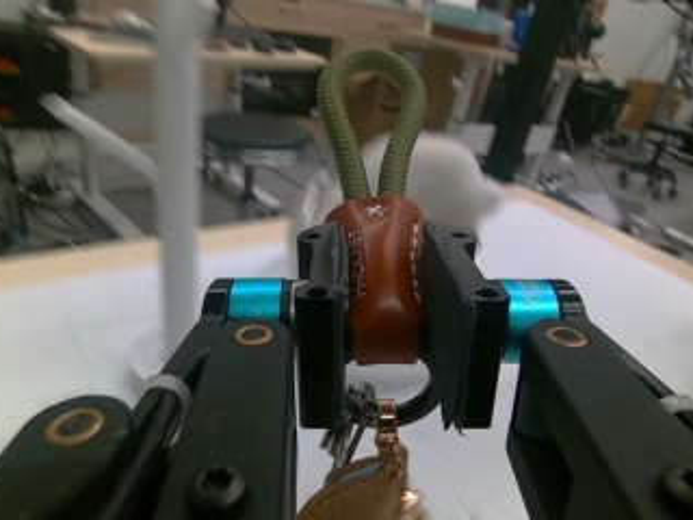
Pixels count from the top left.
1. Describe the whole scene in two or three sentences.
Black jaws with bright blue parts are gripping a brown leather piece that has a green cord loop on top and a metal ring below. Behind it is a white surface with a blurry, fluffy white object on it. The background is a cluttered room with desks, a dark stool and cables on the floor.
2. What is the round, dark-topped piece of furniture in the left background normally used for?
It is a stool, normally used for sitting on.
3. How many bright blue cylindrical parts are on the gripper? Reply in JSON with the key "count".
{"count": 2}
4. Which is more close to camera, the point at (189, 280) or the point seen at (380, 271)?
point seen at (380, 271)
